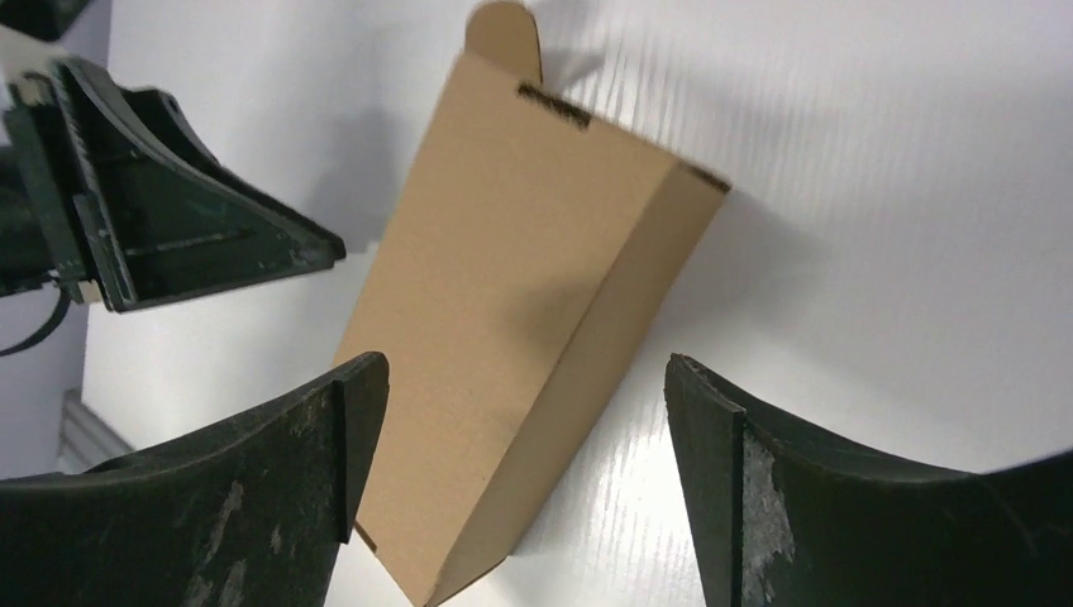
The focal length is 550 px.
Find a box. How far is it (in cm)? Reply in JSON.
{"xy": [549, 221], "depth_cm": 16.8}
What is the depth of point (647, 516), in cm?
20.7
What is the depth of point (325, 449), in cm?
11.1
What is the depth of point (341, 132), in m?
0.315
